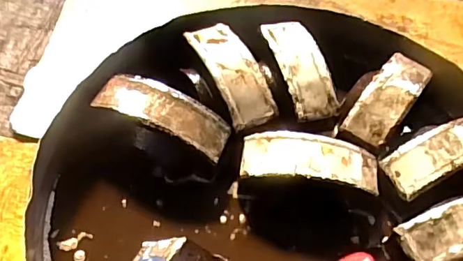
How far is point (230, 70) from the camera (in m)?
0.62
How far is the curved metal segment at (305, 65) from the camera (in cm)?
65.0
